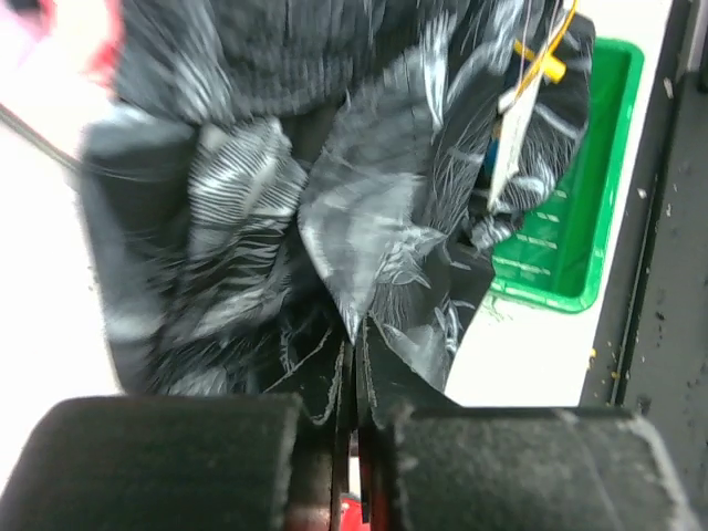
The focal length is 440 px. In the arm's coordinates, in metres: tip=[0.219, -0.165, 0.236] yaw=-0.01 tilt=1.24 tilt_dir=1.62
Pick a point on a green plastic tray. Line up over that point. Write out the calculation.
Green plastic tray: pixel (549, 266)
Spot straight below the gripper: (355, 321)
Error right in the image ≈ 0.124 m
Error up in the image ≈ 0.095 m
Image right, in the arm's axes = (cos(yaw), sin(yaw)) = (cos(-0.01), sin(-0.01)) = (1.000, -0.010)
Image up, in the arm's axes = (-sin(yaw), cos(yaw)) = (0.010, 1.000)
Move = error right · image right + error up · image up = 0.124 · (1.000, -0.010) + 0.095 · (0.010, 1.000) = (0.125, 0.094) m
Target = tip + move = (0.219, -0.165) + (0.125, 0.094) = (0.344, -0.071) m
Distance to move = √(0.125² + 0.094²) = 0.156 m
Lined up before the move (within 0.02 m)? 0.156 ≥ 0.02, so no
